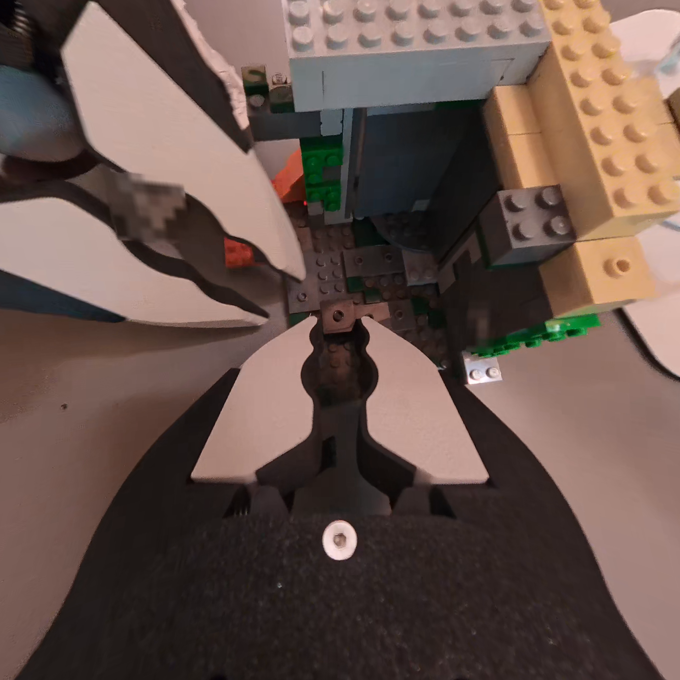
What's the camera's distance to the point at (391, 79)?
About 0.073 m.
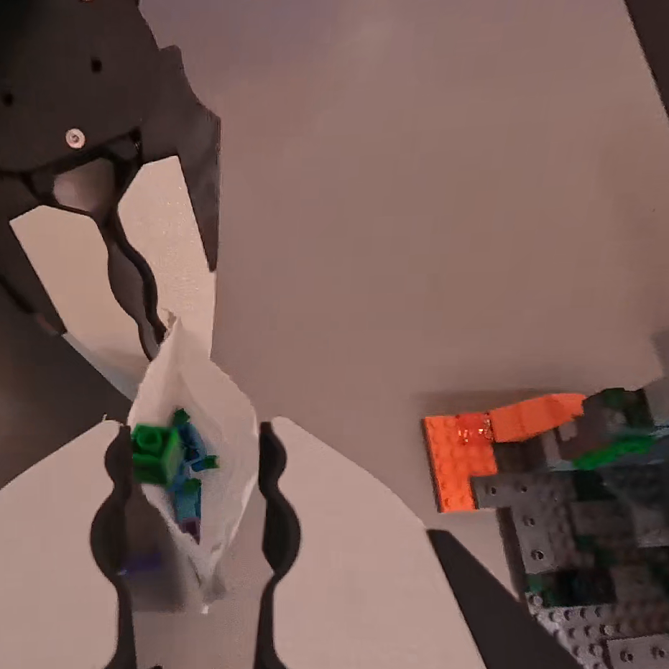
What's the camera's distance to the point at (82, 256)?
About 0.197 m.
